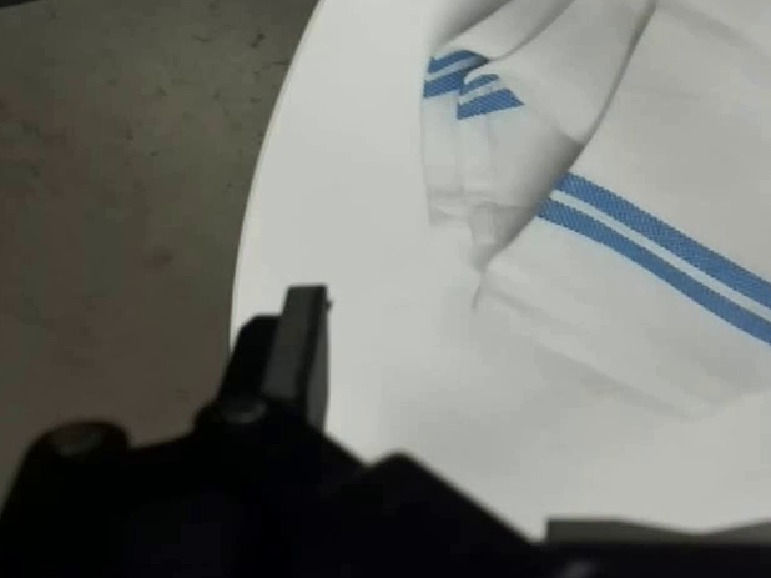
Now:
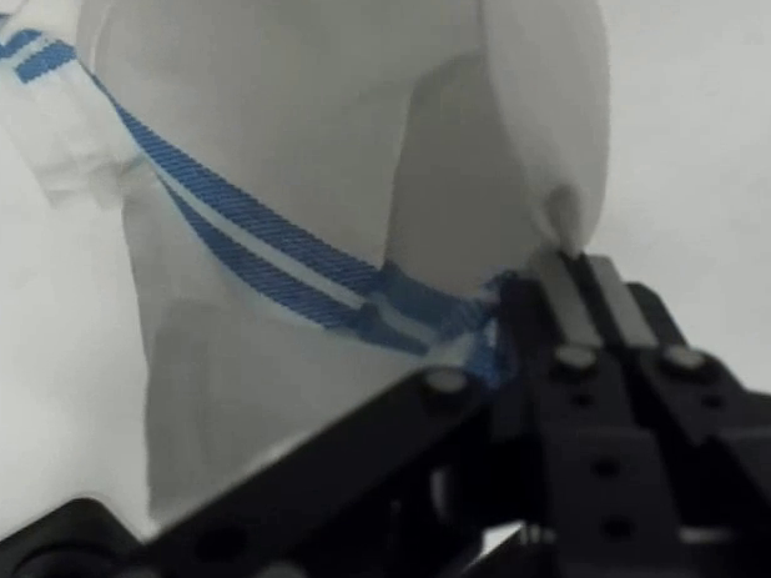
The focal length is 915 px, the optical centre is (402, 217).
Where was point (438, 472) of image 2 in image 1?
on the gripper
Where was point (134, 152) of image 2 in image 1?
[531, 199]
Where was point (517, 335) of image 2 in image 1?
on the gripper
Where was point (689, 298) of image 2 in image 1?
out of view
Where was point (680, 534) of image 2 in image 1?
on the gripper
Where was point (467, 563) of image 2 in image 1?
on the gripper
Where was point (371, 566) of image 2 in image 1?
on the gripper
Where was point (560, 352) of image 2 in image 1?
on the gripper
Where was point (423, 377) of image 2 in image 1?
on the gripper
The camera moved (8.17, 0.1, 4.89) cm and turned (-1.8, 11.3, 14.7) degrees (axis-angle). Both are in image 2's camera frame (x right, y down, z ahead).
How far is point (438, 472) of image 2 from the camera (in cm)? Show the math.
Same point in image 1: it moves with the camera, so can't triangulate
Depth ≈ 11.2 cm
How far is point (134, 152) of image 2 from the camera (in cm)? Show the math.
Same point in image 1: (531, 199)
Lens distortion: small
With the camera's turn undone = (531, 199) rotated by (1.8, -11.3, -14.7) degrees = (339, 162)
Disparity in x = 339 - 134 = 205 px
Pixels from centre = 339 - 402 = -63 px
Depth = (focal length * move right - pixels from centre * move ahead) / disparity = (915 * 8.17 - (-63) * 4.89) / 205 = (7475.55 - (-308.07)) / 205 = 7783.62 / 205 = 38.0 cm
